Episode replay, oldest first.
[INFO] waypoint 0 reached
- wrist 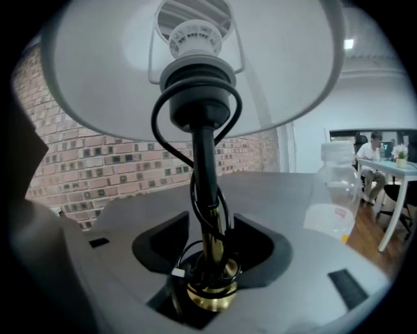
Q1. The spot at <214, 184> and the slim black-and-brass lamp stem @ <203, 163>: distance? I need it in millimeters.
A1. ~18 mm

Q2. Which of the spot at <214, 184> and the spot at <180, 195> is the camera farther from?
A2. The spot at <180, 195>

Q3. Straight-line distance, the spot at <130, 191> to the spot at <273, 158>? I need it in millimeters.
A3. ~2550 mm

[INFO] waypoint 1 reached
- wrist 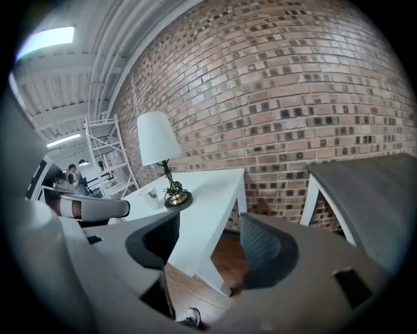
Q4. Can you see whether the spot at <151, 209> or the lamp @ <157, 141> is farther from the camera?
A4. The spot at <151, 209>

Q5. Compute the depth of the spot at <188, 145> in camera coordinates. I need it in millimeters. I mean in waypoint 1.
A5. ~786 mm

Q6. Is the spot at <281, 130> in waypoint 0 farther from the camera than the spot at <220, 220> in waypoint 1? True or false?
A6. True

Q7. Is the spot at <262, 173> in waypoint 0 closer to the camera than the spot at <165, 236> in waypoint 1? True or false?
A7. False

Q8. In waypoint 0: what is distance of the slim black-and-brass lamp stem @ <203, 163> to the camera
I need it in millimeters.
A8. ~70 mm

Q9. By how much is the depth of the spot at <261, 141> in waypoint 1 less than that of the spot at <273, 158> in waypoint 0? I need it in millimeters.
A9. 1523 mm

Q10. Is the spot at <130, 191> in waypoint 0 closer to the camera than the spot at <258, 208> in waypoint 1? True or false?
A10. True

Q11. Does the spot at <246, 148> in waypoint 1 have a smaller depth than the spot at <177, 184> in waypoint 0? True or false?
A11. True

